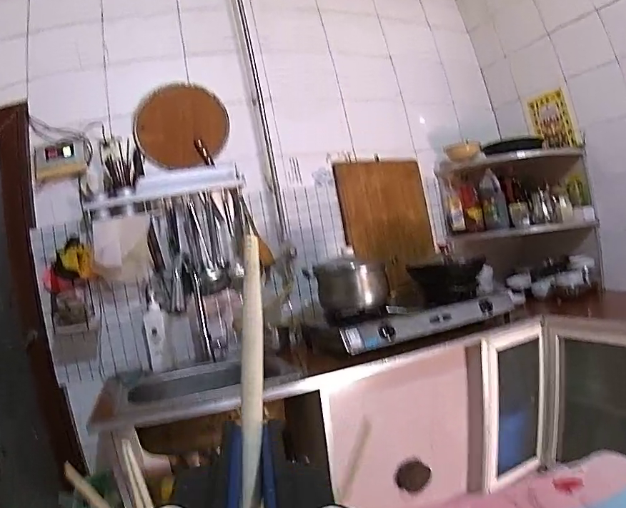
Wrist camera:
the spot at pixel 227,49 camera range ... 170.7cm
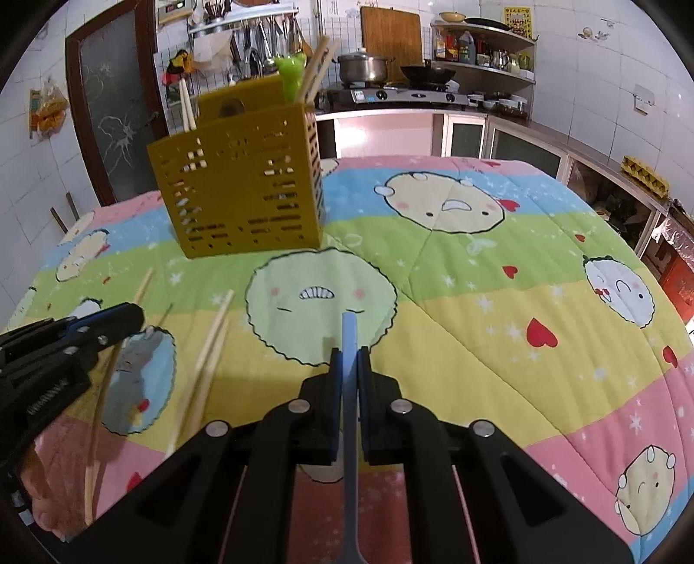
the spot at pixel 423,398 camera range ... 13.5cm
